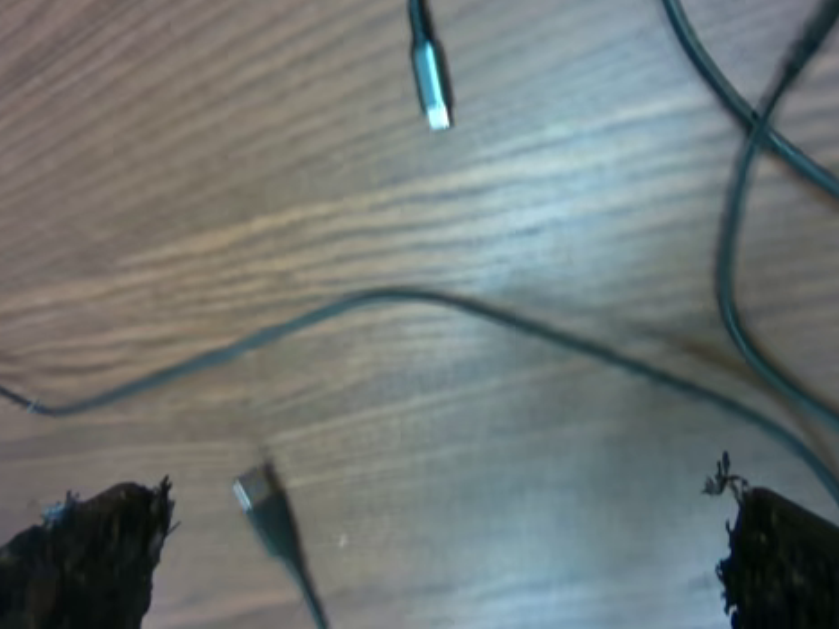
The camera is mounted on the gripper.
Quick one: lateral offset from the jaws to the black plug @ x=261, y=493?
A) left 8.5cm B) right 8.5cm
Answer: A
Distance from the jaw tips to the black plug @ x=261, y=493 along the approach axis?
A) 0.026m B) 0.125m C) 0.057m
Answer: B
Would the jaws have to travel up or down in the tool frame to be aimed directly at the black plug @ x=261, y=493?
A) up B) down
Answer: B
